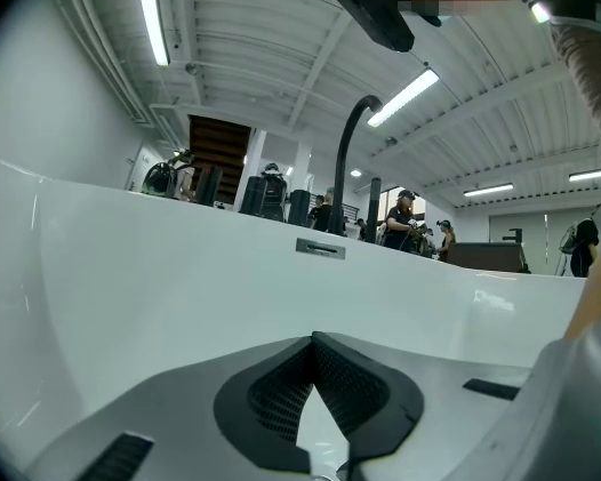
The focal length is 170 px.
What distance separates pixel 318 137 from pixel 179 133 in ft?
10.39

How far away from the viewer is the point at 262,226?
0.32m

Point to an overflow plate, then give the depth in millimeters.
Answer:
[321, 250], 347 millimeters

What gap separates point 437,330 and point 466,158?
3.92 m

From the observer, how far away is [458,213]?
4.24 meters

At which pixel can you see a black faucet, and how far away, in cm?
[339, 183], 41.5 cm

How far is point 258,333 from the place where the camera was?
299 millimetres

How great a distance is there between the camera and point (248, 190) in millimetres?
336

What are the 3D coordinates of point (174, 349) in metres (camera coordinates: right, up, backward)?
(-0.238, -0.198, -0.251)

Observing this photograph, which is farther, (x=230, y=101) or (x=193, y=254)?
(x=230, y=101)

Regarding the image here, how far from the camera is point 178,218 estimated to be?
0.28 meters

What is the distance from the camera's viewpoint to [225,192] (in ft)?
13.81

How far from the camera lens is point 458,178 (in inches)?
120.32

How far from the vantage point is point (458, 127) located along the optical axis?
1.82m

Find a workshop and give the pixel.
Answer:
[407,218]

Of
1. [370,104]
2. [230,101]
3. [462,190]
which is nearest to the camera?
[370,104]

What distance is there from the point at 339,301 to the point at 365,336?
0.401 ft

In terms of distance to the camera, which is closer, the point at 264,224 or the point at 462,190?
the point at 264,224

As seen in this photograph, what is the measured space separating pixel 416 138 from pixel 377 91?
1045 millimetres

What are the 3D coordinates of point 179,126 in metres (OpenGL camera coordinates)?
(-2.663, 2.491, -3.004)
